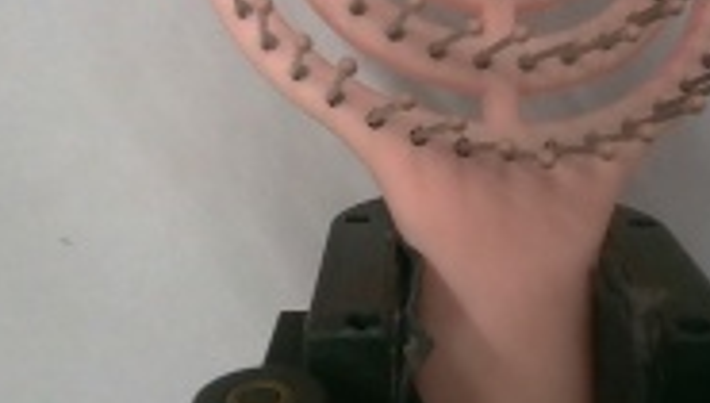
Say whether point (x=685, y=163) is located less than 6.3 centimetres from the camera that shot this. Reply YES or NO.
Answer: NO.
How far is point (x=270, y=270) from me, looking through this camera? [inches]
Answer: It's 5.5 inches away.
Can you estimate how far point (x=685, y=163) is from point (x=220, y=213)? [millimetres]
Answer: About 80 millimetres, straight-line.
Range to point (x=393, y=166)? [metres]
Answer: 0.078 metres, roughly.
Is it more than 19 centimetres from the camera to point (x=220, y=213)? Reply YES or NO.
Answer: NO.
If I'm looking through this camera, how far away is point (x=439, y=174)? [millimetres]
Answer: 77 millimetres, roughly.
